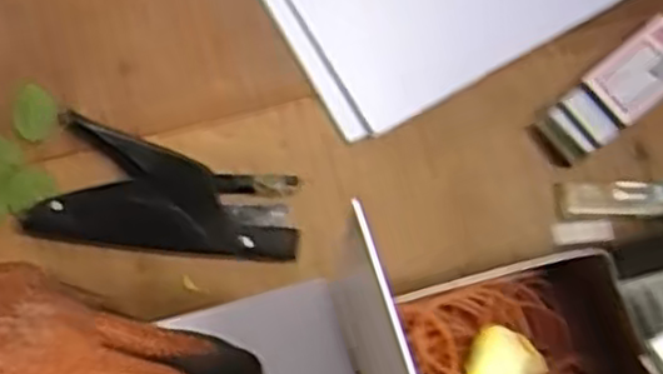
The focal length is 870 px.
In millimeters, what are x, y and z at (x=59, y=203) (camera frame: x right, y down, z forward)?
(-154, 9, 488)

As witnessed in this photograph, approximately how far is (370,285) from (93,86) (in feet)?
0.769

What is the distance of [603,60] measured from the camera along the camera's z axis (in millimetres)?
540

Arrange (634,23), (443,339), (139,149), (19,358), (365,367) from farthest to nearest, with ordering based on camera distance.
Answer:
(634,23) → (139,149) → (443,339) → (365,367) → (19,358)

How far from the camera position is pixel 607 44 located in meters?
0.550

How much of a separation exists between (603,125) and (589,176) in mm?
32

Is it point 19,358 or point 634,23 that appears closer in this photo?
point 19,358

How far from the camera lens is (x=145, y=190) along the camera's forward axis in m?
0.490

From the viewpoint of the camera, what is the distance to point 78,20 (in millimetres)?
537

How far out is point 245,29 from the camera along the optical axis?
534 mm

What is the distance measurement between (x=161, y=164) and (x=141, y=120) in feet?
0.153

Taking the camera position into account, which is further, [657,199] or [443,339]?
[657,199]

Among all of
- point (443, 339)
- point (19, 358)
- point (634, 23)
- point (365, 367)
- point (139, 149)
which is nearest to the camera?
point (19, 358)

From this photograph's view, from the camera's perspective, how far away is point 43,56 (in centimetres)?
53.4

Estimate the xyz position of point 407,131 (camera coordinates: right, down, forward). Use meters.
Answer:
(0.045, -0.033, 0.527)

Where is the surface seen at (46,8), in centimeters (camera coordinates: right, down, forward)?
(-17.9, -11.2, 54.0)

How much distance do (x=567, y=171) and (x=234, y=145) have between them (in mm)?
201

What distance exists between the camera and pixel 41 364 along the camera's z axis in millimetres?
293

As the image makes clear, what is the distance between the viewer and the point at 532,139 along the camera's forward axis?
54.0 centimetres

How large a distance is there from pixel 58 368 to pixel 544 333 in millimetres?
264

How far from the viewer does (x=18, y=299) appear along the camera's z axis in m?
0.308

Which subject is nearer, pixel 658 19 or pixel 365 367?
pixel 365 367

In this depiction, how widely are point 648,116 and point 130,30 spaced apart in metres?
0.323
